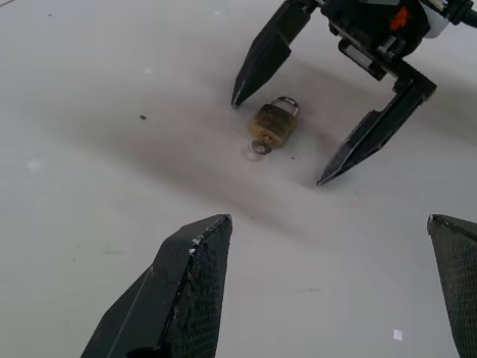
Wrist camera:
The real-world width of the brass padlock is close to 23 millimeters.
